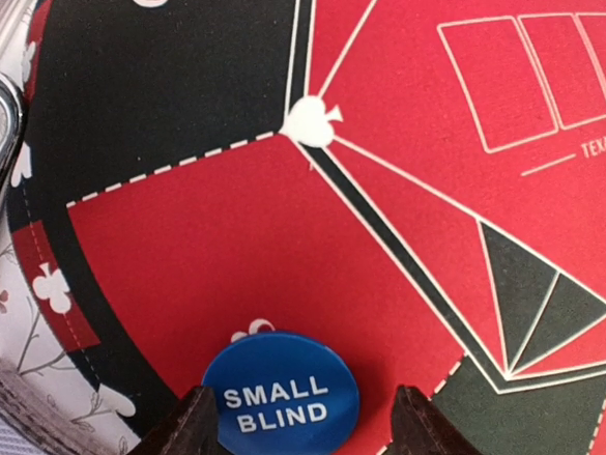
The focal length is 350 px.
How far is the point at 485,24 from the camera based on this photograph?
0.10 m

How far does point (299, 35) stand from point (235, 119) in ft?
0.11

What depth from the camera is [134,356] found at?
9.6 centimetres

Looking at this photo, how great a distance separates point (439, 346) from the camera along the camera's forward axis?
0.333 ft

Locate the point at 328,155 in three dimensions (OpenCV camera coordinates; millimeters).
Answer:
(7, -20, 98)

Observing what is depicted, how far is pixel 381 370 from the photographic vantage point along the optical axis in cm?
10.1

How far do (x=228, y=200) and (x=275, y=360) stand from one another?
47mm

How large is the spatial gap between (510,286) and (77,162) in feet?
0.47

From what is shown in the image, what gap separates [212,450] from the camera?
0.09m

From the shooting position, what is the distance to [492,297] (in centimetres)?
10.1

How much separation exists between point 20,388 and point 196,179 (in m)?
0.10

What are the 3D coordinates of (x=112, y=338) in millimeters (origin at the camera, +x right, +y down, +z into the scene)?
(-59, 34, 94)

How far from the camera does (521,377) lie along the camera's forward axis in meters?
0.10

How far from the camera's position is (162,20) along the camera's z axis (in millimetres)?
92

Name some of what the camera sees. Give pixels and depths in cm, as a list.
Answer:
- blue button [281, 397]: 9.7 cm
- mat [182, 239]: 9.5 cm
